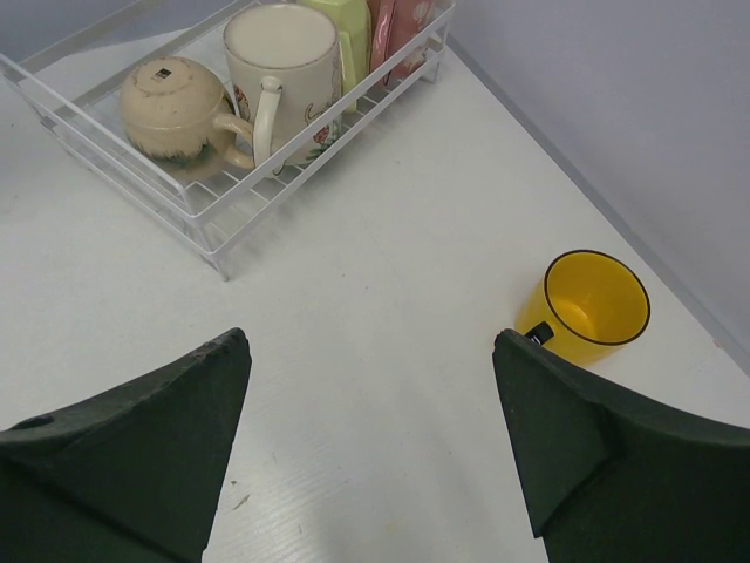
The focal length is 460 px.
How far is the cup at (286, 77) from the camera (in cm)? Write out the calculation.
Physical size ≈ 9.8 cm
Edge pixels: (235, 91), (340, 63)
Size in the image = √((340 − 235)² + (91 − 63)²) = 109 px
Depth = focal length × physical size / size in the image = 460 × 9.8 / 109 = 41.4 cm
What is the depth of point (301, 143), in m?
0.420
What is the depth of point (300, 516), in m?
0.355
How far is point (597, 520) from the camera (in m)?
0.082
